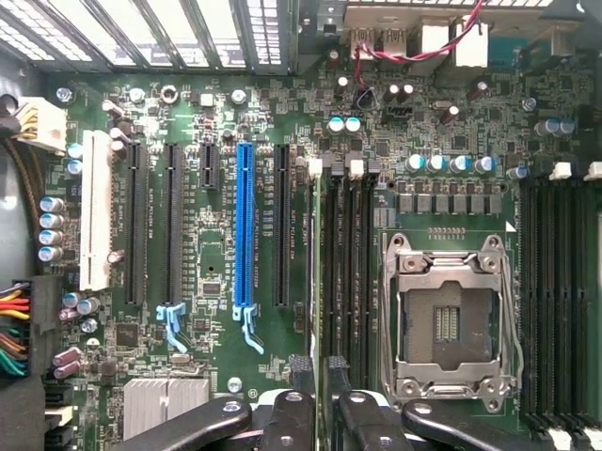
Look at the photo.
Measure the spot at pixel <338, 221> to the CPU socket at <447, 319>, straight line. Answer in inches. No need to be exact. approx. 3 in
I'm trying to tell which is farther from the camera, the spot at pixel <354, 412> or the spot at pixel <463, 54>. the spot at pixel <463, 54>
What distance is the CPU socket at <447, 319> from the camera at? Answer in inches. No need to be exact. approx. 8 in
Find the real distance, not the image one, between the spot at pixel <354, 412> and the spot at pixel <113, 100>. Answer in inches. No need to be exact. approx. 8 in
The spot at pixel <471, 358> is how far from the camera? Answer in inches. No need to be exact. approx. 8 in
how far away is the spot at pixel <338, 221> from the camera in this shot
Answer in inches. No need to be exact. approx. 8 in
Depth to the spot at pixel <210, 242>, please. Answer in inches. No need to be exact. approx. 8 in
